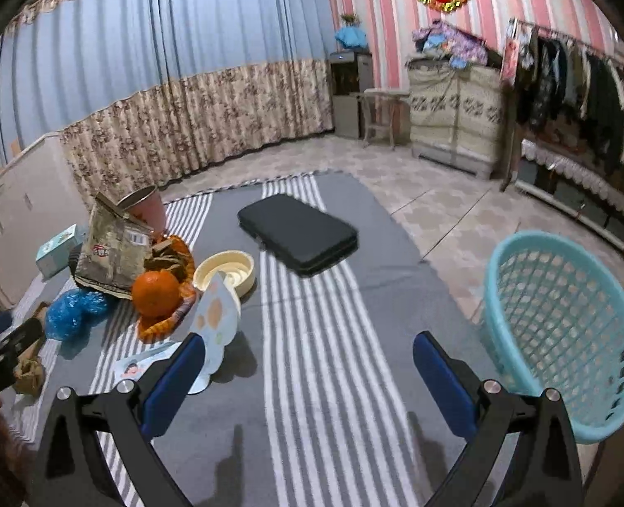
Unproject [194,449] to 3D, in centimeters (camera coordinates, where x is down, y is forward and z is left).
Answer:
(12.7, 11.5, 7.6)

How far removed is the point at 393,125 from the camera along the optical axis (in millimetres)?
2288

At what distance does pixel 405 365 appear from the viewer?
15.8 centimetres

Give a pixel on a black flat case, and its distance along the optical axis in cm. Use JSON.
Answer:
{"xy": [299, 233], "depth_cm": 27.3}

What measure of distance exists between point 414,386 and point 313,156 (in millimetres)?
2238

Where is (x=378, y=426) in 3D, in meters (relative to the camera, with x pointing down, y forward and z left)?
(0.105, 0.125, -0.041)

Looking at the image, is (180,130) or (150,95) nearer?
(150,95)

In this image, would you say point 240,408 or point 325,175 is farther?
point 325,175

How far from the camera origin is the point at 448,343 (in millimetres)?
166

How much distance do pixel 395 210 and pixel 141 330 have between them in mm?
1289

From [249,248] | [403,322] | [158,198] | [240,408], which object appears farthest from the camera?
[158,198]

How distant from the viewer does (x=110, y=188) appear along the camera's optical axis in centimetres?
169.1

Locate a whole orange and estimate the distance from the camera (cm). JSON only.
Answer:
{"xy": [156, 291], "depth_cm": 19.7}

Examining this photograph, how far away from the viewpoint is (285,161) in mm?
2130

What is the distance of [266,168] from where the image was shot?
2.031 meters

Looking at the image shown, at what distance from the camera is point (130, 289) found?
0.212 metres

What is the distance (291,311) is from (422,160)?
2152 millimetres

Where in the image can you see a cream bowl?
(224, 271)

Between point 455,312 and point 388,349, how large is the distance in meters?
0.071

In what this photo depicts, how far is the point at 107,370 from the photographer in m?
0.160
